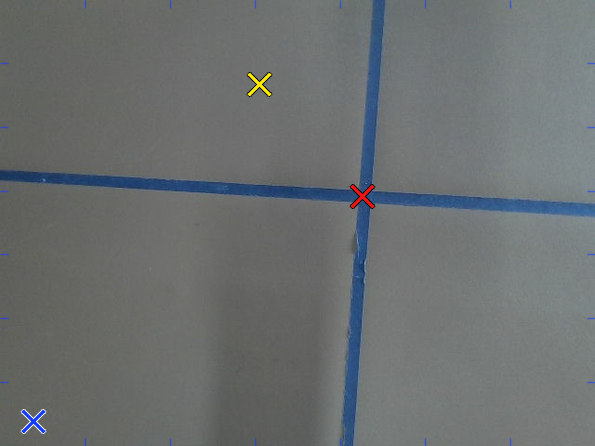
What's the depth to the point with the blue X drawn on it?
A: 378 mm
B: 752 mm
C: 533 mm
A
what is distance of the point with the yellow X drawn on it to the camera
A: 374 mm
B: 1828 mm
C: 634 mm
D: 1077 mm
A
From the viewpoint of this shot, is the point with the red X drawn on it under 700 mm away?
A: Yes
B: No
A
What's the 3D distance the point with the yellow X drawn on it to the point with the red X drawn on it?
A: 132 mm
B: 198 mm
A
